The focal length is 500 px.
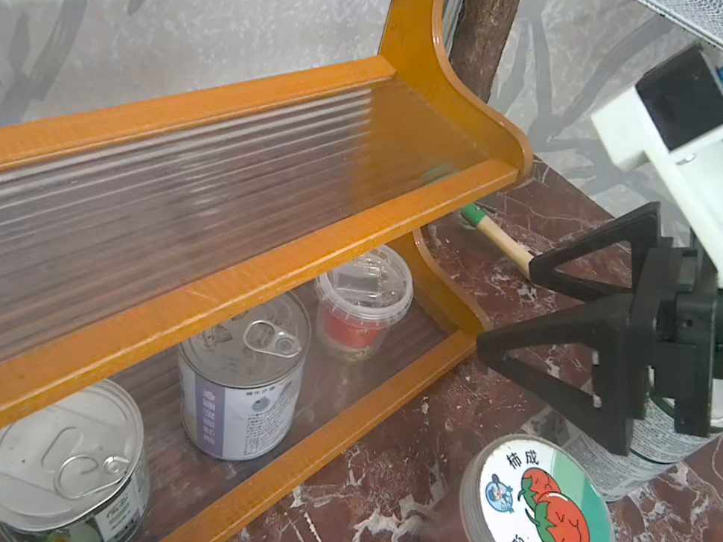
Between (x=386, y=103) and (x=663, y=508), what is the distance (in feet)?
1.186

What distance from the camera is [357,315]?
1.098ft

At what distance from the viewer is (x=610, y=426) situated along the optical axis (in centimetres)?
22.0

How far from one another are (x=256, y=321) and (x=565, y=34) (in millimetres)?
622

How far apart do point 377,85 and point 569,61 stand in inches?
17.61

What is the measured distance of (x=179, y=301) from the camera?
0.677 feet

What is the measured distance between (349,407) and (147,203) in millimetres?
189

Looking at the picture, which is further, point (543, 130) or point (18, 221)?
point (543, 130)

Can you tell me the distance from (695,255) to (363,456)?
0.234m

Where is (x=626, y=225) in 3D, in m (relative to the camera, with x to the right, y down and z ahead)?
(0.154, -0.024, 0.295)

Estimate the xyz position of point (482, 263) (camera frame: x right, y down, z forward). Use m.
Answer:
(0.125, -0.005, 0.524)

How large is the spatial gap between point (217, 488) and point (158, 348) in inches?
6.09

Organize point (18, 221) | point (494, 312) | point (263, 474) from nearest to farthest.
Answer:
point (18, 221)
point (263, 474)
point (494, 312)

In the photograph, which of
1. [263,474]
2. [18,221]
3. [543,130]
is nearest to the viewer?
[18,221]

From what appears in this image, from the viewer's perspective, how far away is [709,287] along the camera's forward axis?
20.7cm

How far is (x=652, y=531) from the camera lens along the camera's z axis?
370mm

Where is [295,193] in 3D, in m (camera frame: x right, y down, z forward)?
(-0.037, -0.039, 0.280)

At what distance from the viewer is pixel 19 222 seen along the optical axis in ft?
0.724

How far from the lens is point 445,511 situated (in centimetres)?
29.1

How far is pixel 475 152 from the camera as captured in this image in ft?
1.180

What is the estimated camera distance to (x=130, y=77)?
21.10 inches

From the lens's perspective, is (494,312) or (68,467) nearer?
(68,467)

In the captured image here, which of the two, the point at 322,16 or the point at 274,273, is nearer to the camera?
the point at 274,273
